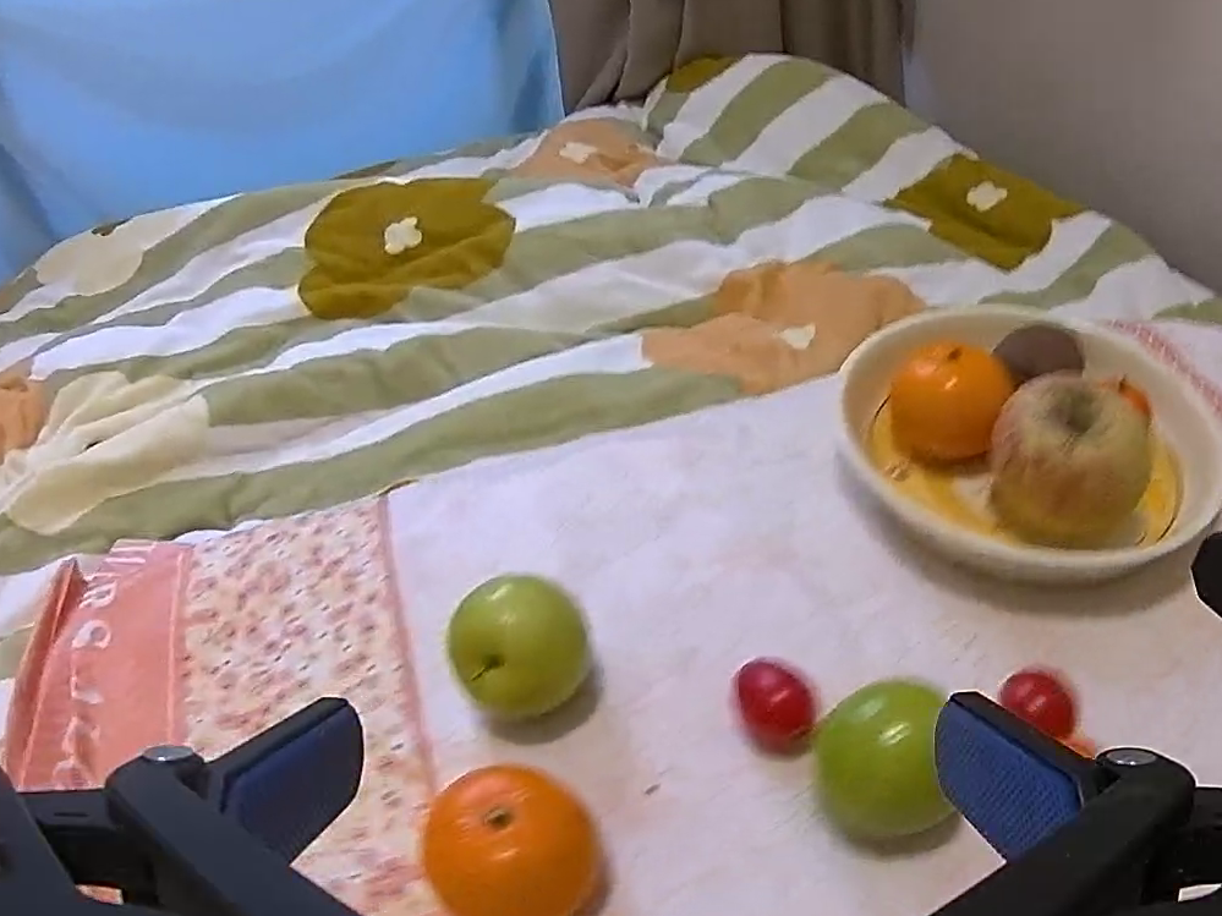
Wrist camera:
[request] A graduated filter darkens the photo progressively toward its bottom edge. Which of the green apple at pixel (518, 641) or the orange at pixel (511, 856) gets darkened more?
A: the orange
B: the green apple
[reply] A
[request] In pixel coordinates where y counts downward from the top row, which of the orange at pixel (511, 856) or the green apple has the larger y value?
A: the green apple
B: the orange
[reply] B
